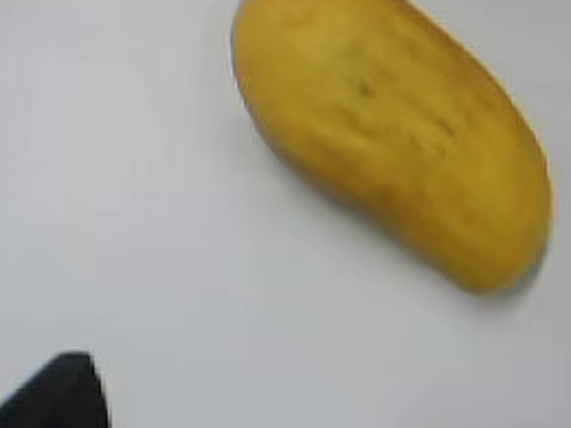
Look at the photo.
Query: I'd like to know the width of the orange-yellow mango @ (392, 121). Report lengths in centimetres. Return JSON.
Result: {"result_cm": 6}
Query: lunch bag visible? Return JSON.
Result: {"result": false}
